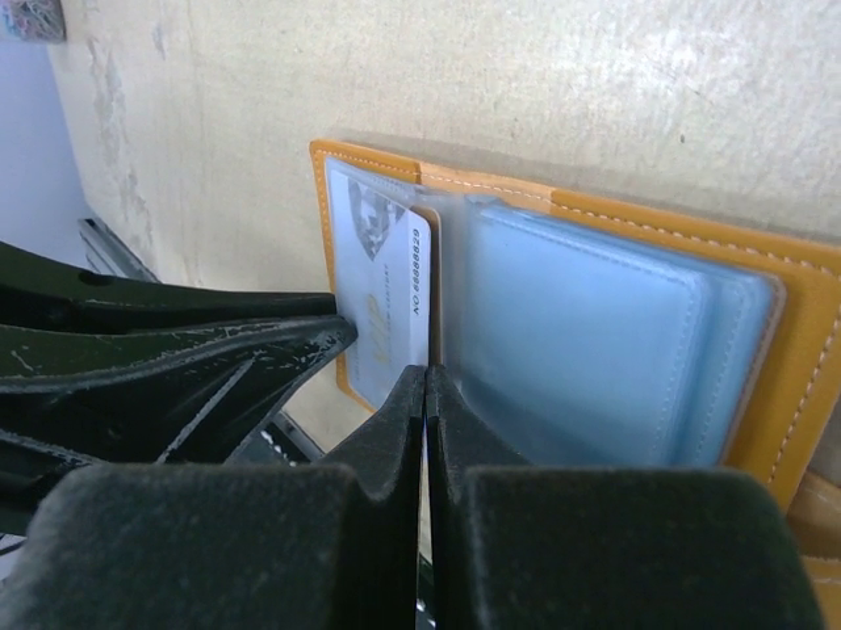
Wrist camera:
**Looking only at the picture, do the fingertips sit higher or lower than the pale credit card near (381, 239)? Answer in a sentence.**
The fingertips are lower in the picture.

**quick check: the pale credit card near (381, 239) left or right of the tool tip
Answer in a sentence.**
In the photo, the pale credit card near (381, 239) is found to the left of the gripper.

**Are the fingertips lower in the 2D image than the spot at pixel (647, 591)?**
No.

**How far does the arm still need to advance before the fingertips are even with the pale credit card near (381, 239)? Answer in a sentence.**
The approach-axis offset between the TCP and the pale credit card near (381, 239) is 1.3in.

